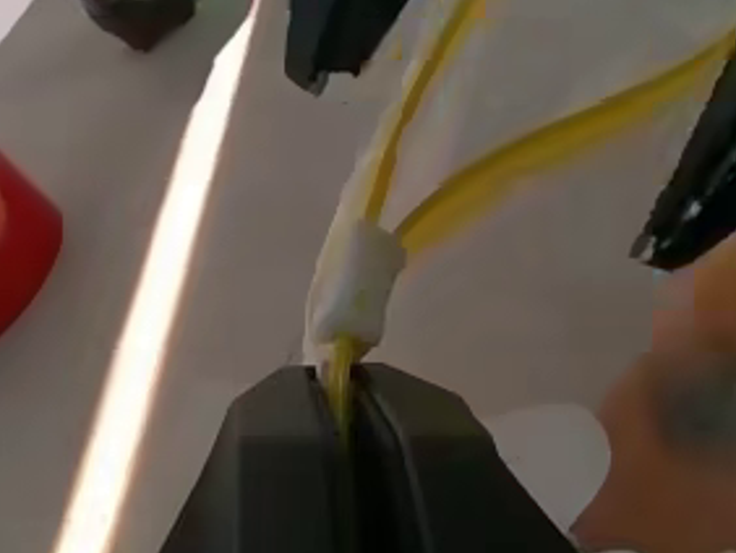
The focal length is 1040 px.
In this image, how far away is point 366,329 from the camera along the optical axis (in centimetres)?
10.0

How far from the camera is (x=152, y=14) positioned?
58.4 cm

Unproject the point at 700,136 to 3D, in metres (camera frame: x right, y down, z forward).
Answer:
(0.030, -0.012, 0.098)

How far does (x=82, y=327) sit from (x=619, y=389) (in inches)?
10.15

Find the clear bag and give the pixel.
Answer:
(703, 470)

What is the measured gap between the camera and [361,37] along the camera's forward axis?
0.104m

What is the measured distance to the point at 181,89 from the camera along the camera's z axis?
0.535 meters

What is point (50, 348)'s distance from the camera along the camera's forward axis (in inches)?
17.17

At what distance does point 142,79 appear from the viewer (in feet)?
1.887

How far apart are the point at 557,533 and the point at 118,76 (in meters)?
0.560

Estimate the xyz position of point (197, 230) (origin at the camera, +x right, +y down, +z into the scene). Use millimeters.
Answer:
(-72, -19, 434)

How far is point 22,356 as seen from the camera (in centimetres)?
44.7

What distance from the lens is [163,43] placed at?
59.3 centimetres
